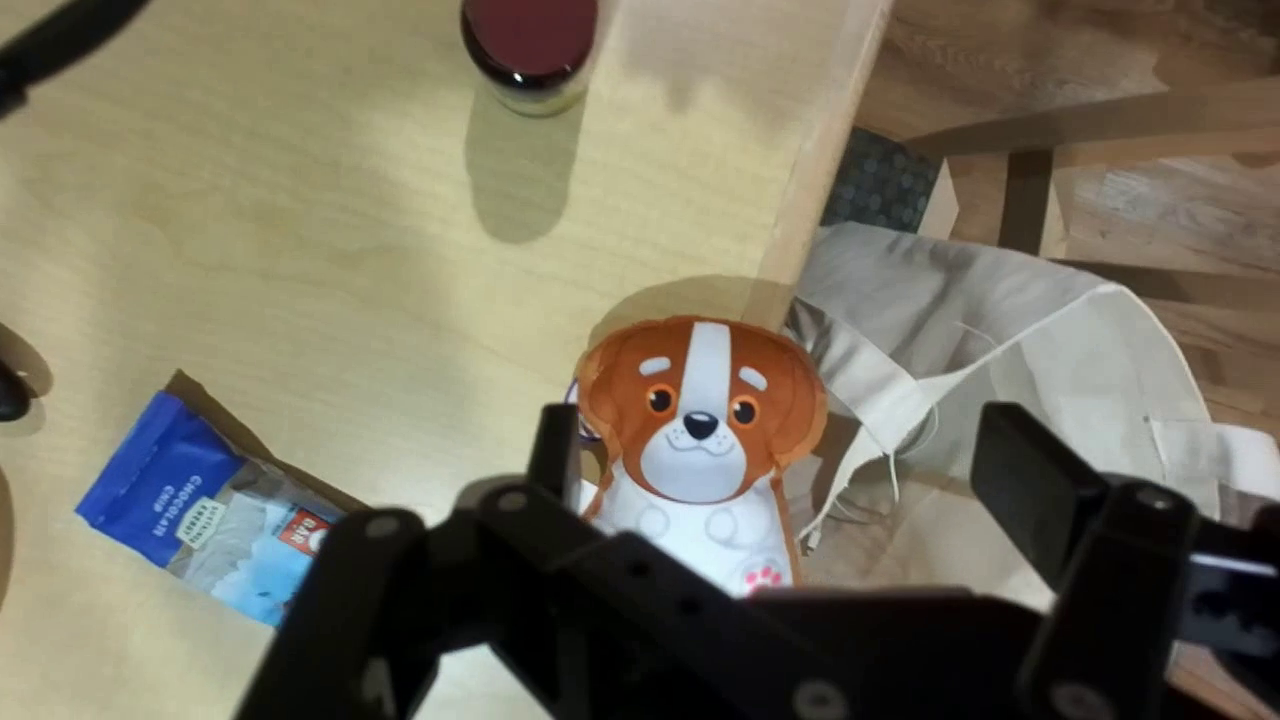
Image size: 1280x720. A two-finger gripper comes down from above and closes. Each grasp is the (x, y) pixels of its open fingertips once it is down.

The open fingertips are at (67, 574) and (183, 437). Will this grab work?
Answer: No

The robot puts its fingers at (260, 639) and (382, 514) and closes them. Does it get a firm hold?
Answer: No

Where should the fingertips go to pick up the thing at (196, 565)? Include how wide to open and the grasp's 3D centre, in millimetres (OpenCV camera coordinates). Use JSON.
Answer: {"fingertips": [[165, 580], [273, 438]], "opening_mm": 85, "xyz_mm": [-195, 68, 336]}

